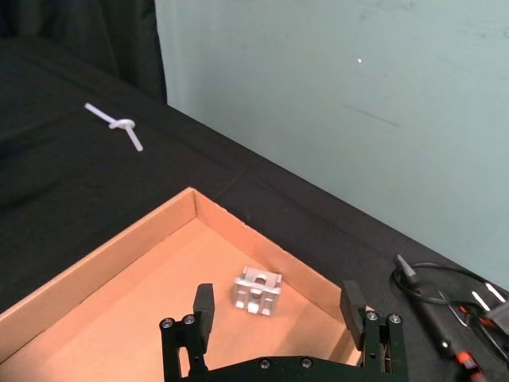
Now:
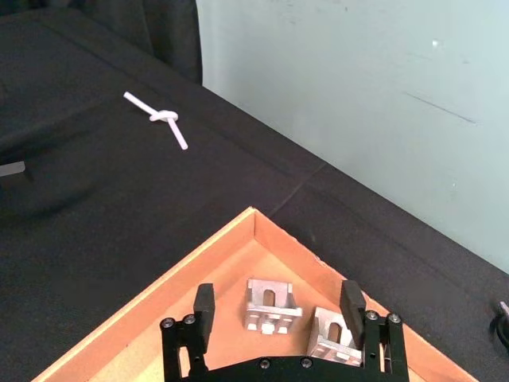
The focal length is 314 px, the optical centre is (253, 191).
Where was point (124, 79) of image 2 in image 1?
[87, 96]
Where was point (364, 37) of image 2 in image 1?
[304, 57]
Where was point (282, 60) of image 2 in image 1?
[238, 80]
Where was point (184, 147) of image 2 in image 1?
[140, 149]
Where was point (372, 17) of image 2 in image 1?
[308, 40]
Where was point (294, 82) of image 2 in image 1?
[250, 100]
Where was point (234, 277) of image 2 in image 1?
[177, 247]
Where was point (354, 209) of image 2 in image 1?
[284, 193]
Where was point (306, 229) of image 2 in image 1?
[242, 209]
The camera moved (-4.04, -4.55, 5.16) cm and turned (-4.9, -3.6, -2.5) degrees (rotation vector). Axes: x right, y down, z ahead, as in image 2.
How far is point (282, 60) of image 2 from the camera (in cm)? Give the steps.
Same point in image 1: (238, 80)
Lens distortion: small
Corrected for the turn = (238, 80) rotated by (4.9, 3.6, 2.5) degrees = (263, 49)
Parallax in x = 263 - 282 = -19 px
Pixels from centre = 263 - 253 = 10 px
Depth = (focal length · move right - pixels from centre · move ahead) / parallax = (314 · (-4.04) - 10 · 5.16) / (-19) = (-1268.56 - 51.6) / (-19) = -1320.16 / (-19) = 69.5 cm
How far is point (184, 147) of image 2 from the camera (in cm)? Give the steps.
Same point in image 1: (140, 149)
Lens distortion: small
Corrected for the turn = (140, 149) rotated by (4.9, 3.6, 2.5) degrees = (163, 118)
Parallax in y = 118 - 147 = -29 px
Pixels from centre = 118 - 191 = -73 px
Depth = (focal length · move down - pixels from centre · move ahead) / parallax = (314 · (-4.55) - (-73) · 5.16) / (-29) = (-1428.7 - (-376.68)) / (-29) = -1052.02 / (-29) = 36.3 cm
